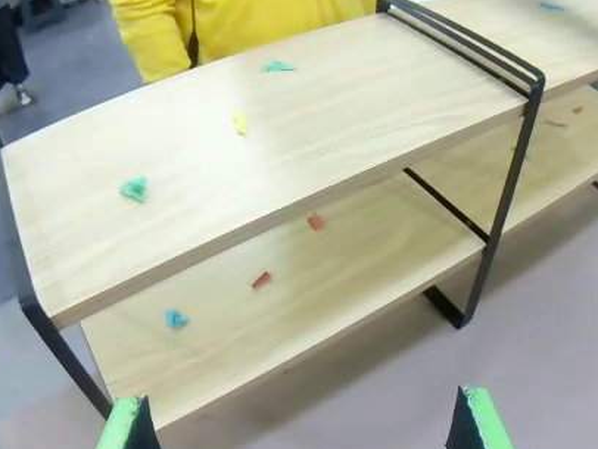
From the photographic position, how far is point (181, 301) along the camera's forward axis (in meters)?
0.51

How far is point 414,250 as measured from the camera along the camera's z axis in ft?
1.77

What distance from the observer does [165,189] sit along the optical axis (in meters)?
0.34

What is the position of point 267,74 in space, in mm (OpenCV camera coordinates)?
(-27, -128, 442)

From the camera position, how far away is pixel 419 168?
0.63 meters

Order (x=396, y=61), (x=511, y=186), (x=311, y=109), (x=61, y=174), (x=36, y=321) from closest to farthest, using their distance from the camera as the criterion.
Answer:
(x=36, y=321)
(x=61, y=174)
(x=311, y=109)
(x=396, y=61)
(x=511, y=186)

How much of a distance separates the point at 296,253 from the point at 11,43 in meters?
2.65

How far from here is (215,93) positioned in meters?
0.42

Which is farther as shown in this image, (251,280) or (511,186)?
(251,280)

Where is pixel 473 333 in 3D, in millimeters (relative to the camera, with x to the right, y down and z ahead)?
(224, 137, 649)

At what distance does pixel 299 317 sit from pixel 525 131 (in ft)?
0.87

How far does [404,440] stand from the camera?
556 mm

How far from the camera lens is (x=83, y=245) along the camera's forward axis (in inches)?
12.28

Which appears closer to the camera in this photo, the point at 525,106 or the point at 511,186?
the point at 525,106

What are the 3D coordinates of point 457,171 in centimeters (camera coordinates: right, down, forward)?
(18.9, -6.5, 62.0)

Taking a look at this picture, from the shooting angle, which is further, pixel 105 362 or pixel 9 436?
pixel 9 436

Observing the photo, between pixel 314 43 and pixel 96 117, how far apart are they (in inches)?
8.14

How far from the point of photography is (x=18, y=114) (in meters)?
2.62

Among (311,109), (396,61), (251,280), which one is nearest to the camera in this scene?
(311,109)

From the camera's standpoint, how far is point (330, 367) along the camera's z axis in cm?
62.5

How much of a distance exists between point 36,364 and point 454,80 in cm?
160.2

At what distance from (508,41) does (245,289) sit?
358mm

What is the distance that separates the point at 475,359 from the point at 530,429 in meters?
0.11
